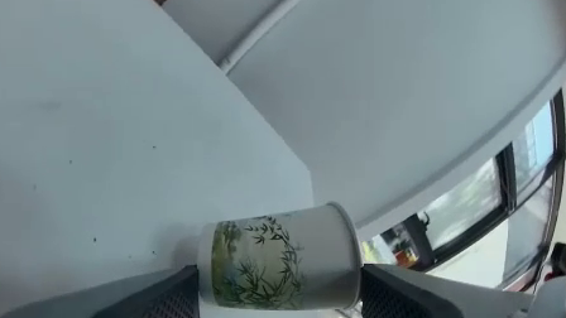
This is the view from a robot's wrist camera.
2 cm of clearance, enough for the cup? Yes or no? No.
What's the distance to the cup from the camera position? Approximately 6.6 cm.
